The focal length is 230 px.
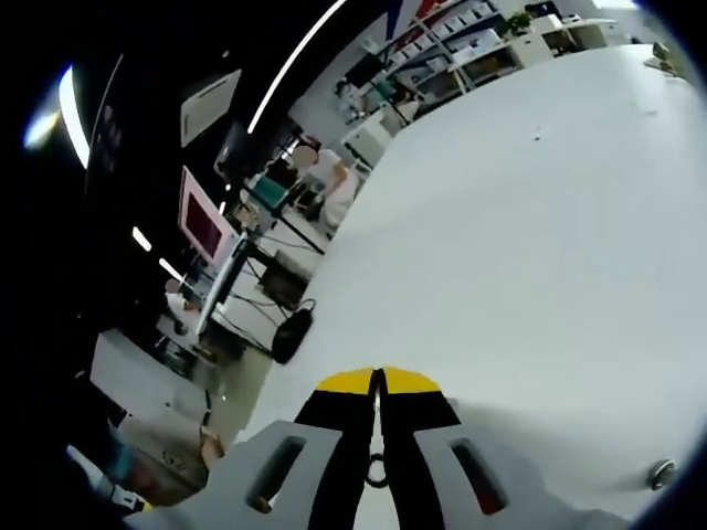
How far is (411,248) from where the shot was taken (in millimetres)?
322

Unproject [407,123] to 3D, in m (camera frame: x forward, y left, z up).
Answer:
(3.396, -0.623, 2.384)

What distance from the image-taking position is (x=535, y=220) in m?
0.194

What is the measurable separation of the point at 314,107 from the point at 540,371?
5.732m

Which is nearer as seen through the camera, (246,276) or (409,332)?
(409,332)

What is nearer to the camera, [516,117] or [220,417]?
[516,117]

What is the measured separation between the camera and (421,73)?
12.154ft

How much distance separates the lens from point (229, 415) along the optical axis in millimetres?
2181

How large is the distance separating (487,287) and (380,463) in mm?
188

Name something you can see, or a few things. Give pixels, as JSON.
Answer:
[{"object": "small ring", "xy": [378, 476]}]

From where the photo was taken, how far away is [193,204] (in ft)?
1.617

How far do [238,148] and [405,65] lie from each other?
177.93 inches

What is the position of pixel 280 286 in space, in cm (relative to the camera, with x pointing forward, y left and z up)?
(199.1, 80.8, -19.7)

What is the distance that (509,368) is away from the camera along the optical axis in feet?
0.453

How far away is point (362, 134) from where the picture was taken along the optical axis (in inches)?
120.55

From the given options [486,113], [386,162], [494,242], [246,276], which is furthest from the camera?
[246,276]

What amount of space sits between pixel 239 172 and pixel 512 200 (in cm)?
188.9

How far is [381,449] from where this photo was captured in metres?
0.160
